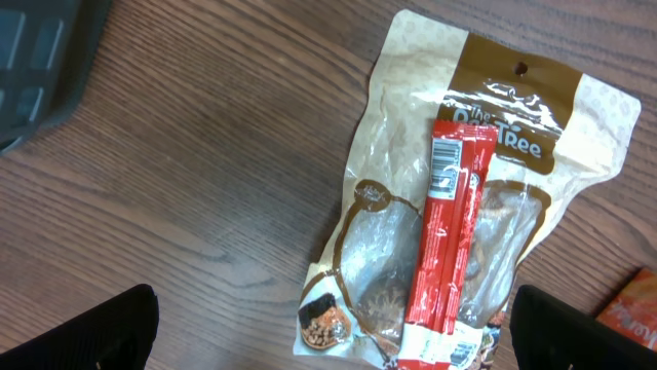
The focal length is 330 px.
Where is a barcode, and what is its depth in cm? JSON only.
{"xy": [446, 153], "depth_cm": 17.9}
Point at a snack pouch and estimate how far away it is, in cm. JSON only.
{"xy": [453, 77], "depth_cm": 18.6}
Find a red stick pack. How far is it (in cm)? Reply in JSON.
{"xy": [464, 142], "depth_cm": 17.8}
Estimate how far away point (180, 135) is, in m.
0.221
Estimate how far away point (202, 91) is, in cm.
21.2
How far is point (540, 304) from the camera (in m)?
0.082
